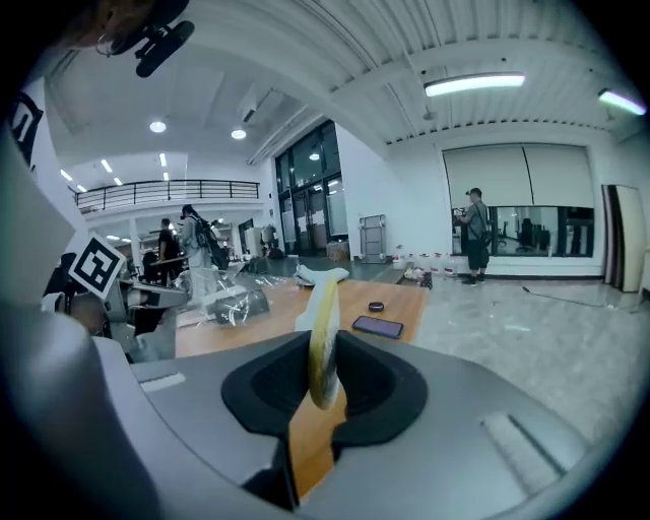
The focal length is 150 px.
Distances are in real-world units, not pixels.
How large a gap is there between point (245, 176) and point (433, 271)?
281.75 inches

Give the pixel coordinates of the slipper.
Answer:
[322, 304]

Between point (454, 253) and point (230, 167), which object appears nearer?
point (454, 253)

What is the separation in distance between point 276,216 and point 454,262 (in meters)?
5.676

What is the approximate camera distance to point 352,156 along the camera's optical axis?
3.317 metres

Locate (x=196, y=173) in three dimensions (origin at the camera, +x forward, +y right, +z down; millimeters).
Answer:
(4062, -4718, -2988)

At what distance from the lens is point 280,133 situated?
425.0 centimetres

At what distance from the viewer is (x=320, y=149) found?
419.2 cm

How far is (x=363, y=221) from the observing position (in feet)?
11.256

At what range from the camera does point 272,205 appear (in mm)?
5635

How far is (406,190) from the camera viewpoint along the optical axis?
9.070 feet

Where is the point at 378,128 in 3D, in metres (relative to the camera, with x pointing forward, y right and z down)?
(2.146, 0.867, -2.240)

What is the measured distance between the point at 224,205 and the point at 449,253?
22.915ft

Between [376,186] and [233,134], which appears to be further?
[233,134]

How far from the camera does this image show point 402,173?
2735 mm

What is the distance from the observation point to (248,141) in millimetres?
4737

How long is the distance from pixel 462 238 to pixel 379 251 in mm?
1681

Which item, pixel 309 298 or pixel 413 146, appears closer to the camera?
pixel 309 298
